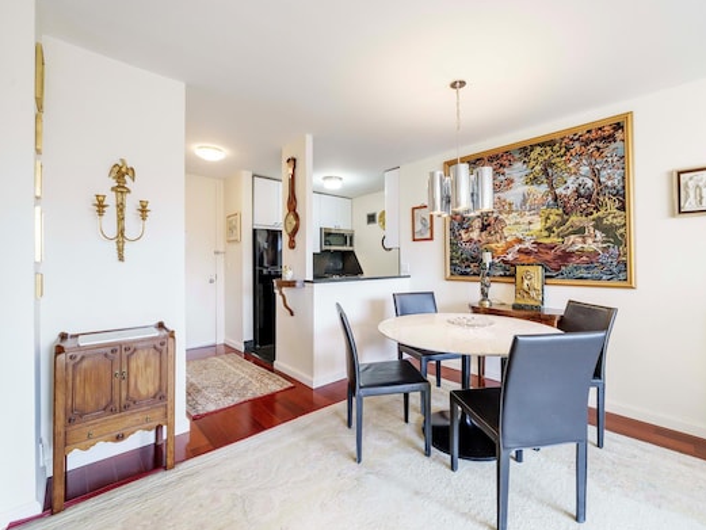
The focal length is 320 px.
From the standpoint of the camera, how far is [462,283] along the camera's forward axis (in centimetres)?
349

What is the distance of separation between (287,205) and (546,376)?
8.94 ft

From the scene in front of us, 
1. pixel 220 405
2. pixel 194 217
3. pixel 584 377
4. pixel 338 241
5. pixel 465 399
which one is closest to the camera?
pixel 584 377

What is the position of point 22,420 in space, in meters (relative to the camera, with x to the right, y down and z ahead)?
(-1.53, 0.72, 1.49)

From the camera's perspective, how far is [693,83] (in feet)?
7.02

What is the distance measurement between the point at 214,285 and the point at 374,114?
11.0 ft

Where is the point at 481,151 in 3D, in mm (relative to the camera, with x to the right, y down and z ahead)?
(1373, -1215, 3321)

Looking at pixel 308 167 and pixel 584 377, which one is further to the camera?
pixel 308 167

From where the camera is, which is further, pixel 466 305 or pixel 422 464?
pixel 466 305

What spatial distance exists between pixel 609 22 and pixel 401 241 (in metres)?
2.79

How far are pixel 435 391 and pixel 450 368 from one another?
760 mm

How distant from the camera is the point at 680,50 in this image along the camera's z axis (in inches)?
71.8

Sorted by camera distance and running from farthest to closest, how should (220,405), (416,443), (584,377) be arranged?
(220,405) > (416,443) > (584,377)

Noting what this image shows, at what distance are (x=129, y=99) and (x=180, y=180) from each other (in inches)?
22.2

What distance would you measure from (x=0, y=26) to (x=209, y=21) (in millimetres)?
880

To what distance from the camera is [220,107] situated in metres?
2.57

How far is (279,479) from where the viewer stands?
1.78 m

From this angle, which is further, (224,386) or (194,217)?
(194,217)

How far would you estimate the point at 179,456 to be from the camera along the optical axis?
6.57 ft

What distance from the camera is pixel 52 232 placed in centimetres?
183

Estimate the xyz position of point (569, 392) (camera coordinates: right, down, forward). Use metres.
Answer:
(0.98, 0.57, 1.43)

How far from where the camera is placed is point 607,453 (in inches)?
78.1

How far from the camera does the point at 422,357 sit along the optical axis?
2.49m
